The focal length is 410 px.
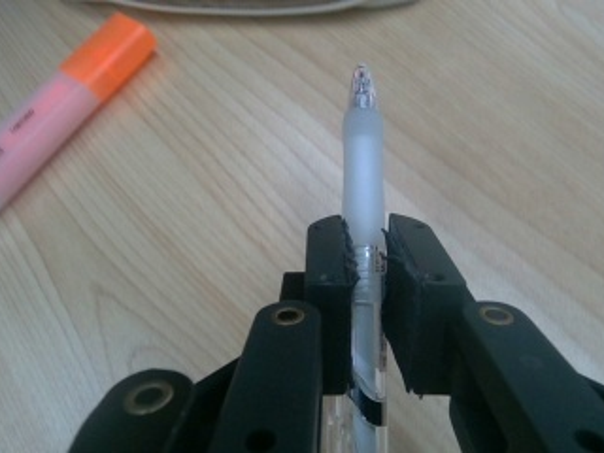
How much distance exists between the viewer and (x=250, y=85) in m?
0.188

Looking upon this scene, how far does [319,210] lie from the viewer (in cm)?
15.9

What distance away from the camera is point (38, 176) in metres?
0.185

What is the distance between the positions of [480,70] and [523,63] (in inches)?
0.76

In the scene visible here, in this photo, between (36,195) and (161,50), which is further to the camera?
(161,50)

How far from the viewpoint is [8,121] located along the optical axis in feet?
0.584

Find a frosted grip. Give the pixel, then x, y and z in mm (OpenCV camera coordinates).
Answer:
(363, 189), at (14, -8, 91)

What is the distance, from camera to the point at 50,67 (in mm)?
212

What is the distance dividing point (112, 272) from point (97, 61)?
0.311ft

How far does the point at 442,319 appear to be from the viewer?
7.1cm

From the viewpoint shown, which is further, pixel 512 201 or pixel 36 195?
pixel 36 195

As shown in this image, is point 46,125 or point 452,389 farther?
point 46,125

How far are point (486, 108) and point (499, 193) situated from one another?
0.040m

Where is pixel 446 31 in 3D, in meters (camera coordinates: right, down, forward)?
(0.067, -0.090, 0.185)

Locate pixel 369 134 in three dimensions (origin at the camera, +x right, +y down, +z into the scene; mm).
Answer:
(17, -23, 101)

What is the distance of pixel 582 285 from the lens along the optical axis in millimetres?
133

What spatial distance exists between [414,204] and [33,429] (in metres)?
0.154

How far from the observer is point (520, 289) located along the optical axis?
0.447 ft
